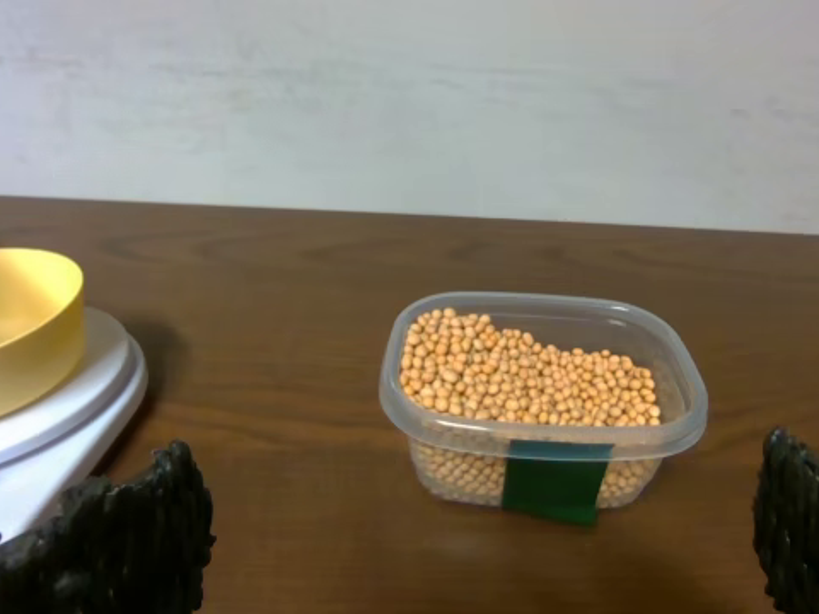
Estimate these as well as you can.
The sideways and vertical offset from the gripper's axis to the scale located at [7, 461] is 23 centimetres left and 11 centimetres down.
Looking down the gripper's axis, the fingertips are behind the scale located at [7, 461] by 14 centimetres.
